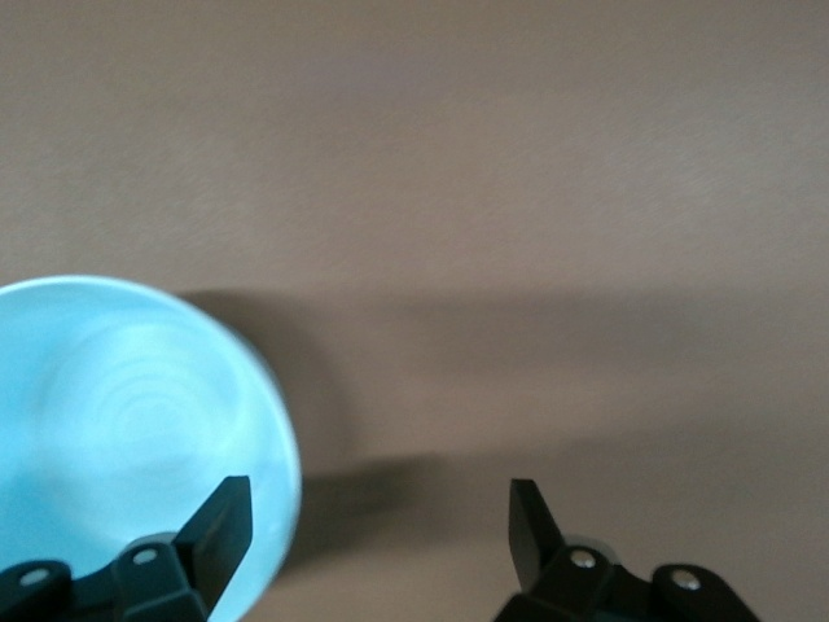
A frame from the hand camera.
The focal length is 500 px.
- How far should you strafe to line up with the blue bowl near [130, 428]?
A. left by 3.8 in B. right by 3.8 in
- A
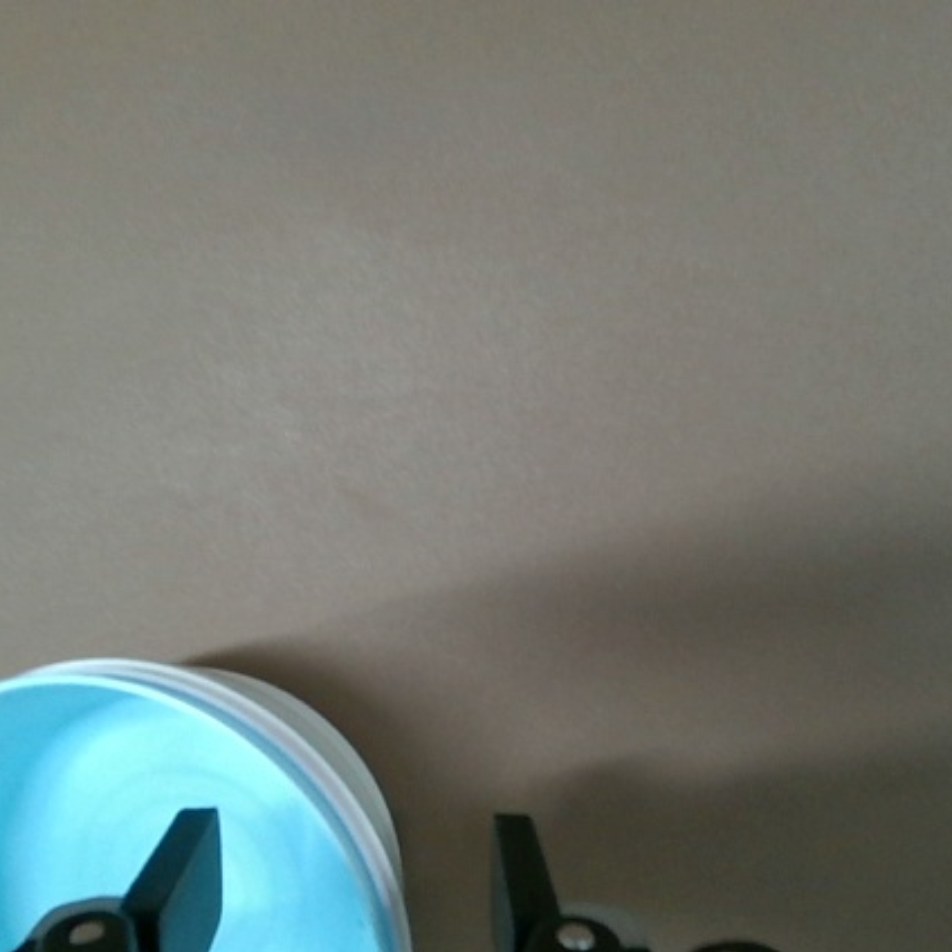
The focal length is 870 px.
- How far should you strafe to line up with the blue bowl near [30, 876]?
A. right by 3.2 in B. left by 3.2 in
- B
